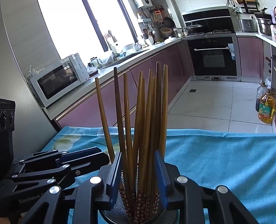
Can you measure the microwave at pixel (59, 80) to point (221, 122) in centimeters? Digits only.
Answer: 153.3
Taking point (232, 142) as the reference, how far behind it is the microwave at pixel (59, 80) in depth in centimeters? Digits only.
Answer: 62.4
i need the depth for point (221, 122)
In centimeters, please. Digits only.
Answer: 123.1
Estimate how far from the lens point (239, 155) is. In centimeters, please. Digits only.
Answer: 20.0
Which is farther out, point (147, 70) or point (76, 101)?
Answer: point (147, 70)
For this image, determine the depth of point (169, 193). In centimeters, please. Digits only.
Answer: 6.3
